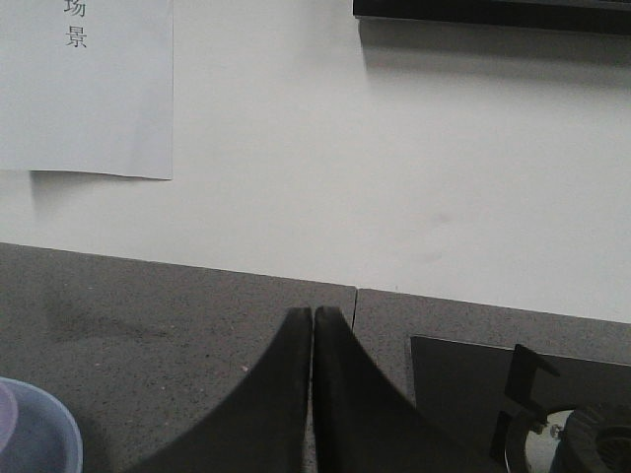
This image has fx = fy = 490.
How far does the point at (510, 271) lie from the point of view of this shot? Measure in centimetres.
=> 58.9 cm
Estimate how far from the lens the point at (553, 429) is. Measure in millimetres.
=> 385 mm
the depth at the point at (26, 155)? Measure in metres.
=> 0.616 m
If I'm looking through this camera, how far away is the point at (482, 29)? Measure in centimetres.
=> 50.8 cm
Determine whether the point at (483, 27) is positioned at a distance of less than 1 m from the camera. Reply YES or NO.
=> YES
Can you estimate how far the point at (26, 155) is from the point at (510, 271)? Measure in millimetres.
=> 613 mm
